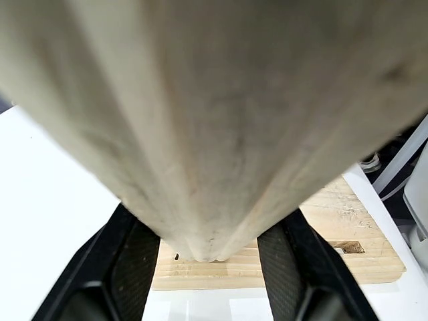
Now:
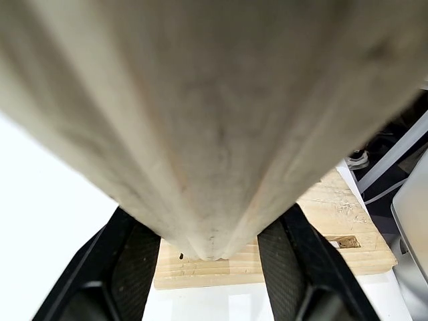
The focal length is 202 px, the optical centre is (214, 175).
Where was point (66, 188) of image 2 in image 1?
[95, 199]
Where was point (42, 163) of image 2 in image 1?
[73, 179]
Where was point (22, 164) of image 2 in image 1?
[55, 181]
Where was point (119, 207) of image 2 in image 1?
on the gripper
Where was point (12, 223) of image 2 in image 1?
[49, 232]
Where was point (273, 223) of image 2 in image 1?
on the gripper
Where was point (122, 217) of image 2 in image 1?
on the gripper
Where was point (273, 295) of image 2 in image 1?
on the gripper
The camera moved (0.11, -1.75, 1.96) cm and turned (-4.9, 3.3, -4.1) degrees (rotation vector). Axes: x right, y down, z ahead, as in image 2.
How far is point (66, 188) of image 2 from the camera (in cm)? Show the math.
In image 1: (95, 199)
Lens distortion: small
Without the rotation = (95, 199) rotated by (4.9, -3.3, 4.1) degrees = (79, 173)
Shift in y = 173 − 188 = -15 px
Pixels from centre = 173 − 175 = -2 px
Depth = (focal length × move down − pixels from centre × move ahead) ÷ shift = (202 × (-1.75) − (-2) × 1.96) ÷ (-15) = (-353.5 − (-3.92)) ÷ (-15) = -349.58 ÷ (-15) = 23.3 cm
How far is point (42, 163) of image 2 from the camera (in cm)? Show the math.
In image 1: (73, 179)
Lens distortion: small
Without the rotation = (73, 179) rotated by (4.9, -3.3, 4.1) degrees = (55, 150)
Shift in x = 55 − 42 = 13 px
Pixels from centre = 55 − 214 = -159 px
Depth = (focal length × move right − pixels from centre × move ahead) ÷ shift = (202 × 0.11 − (-159) × 1.96) ÷ 13 = (22.22 − (-311.64)) ÷ 13 = 333.86 ÷ 13 = 25.7 cm
